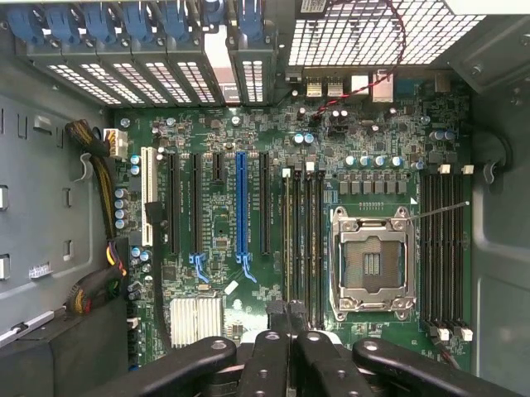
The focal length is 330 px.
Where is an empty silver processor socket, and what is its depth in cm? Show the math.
Location: (372, 262)
Opposite edges: (371, 218), (373, 311)
Span in pixels = √((373 - 371)² + (311 - 218)²) = 93 px
Real span ≈ 8.4 cm
Distance from the camera = focal length · real span / span in pixels = 330 · 8.4 / 93 = 29.8 cm
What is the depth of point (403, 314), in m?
0.294
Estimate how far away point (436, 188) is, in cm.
29.0
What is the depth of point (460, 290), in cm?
29.1
